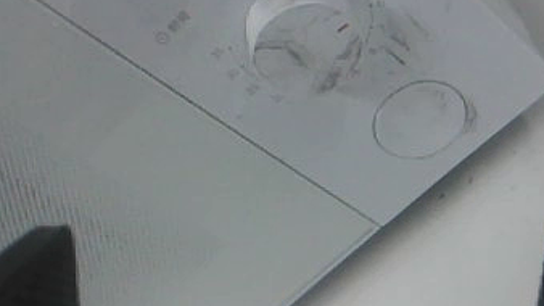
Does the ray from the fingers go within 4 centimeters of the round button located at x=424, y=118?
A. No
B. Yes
A

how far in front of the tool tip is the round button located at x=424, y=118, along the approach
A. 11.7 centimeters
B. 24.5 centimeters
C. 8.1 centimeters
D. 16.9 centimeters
D

